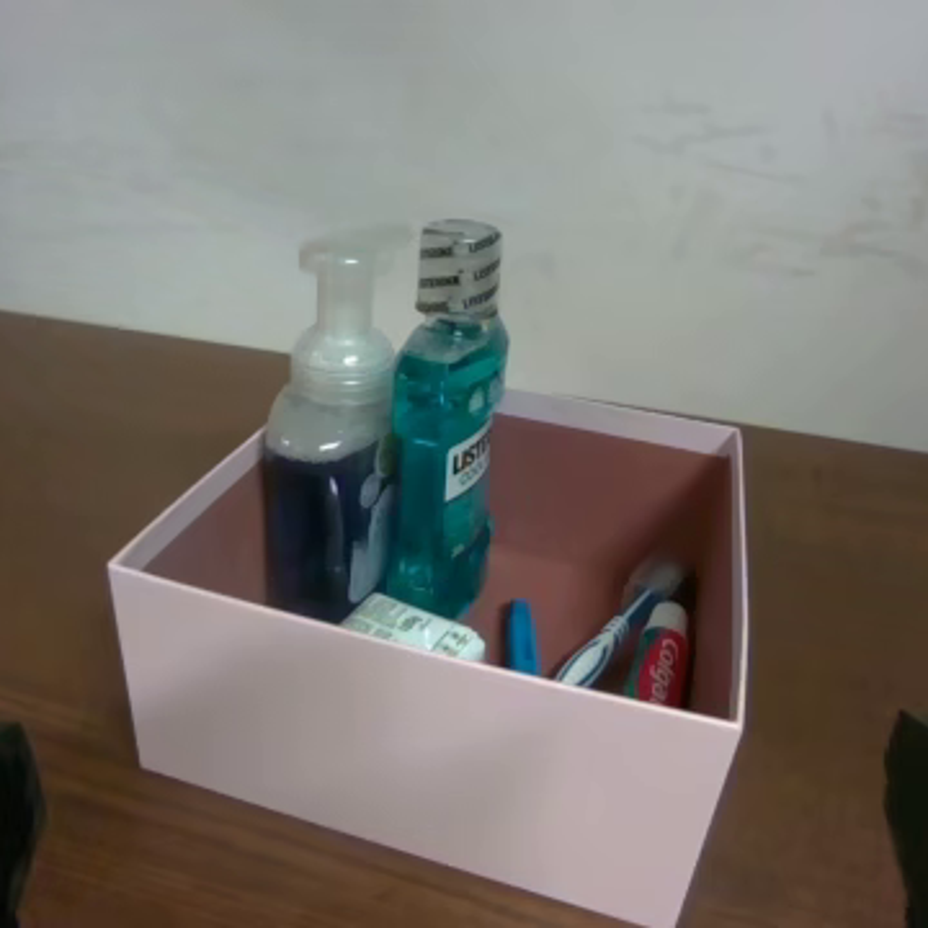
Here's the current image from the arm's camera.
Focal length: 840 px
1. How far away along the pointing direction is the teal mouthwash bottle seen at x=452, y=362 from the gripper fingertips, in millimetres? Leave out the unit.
229
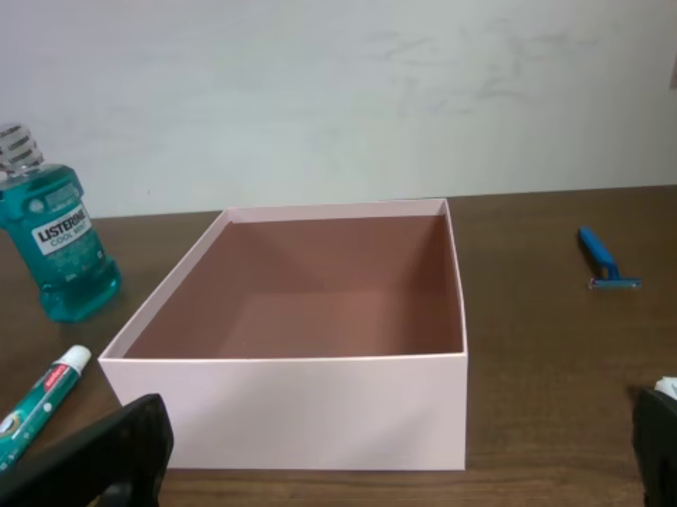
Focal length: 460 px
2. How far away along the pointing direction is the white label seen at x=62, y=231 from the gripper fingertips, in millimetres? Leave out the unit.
299
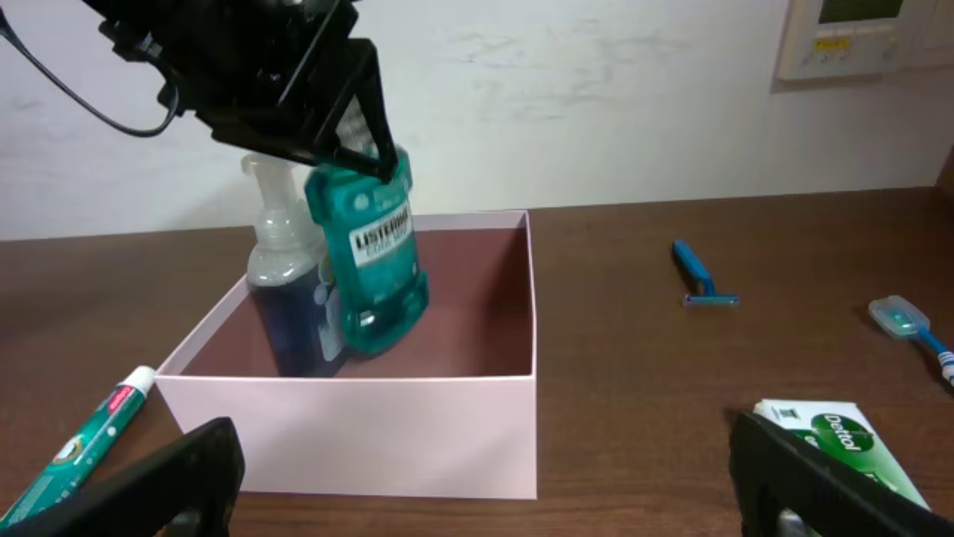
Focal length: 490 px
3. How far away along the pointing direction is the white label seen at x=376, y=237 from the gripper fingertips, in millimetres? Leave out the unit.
211
